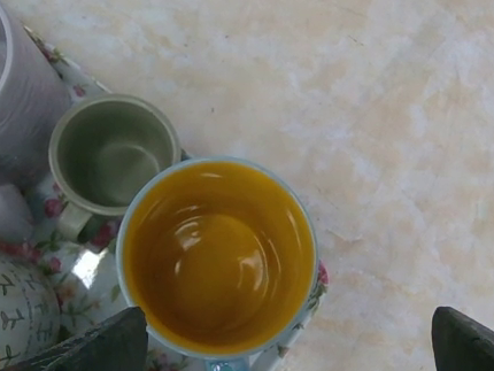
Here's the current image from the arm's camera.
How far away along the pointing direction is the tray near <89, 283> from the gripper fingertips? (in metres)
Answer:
Approximately 0.098 metres.
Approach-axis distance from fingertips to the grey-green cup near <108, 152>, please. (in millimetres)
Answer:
About 156 millimetres along the axis.
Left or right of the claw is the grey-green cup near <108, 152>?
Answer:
The grey-green cup near <108, 152>? left.
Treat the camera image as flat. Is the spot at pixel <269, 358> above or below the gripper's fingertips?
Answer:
The spot at pixel <269, 358> appears below the gripper's fingertips in the camera image.
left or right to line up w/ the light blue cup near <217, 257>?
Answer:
Left, judging by the image.
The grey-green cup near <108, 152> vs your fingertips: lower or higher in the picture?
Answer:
In the picture, the grey-green cup near <108, 152> appears higher than the fingertips.
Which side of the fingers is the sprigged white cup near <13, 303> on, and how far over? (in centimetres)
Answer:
Just about 12.2 centimetres left.
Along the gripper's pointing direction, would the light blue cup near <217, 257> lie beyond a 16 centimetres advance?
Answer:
no
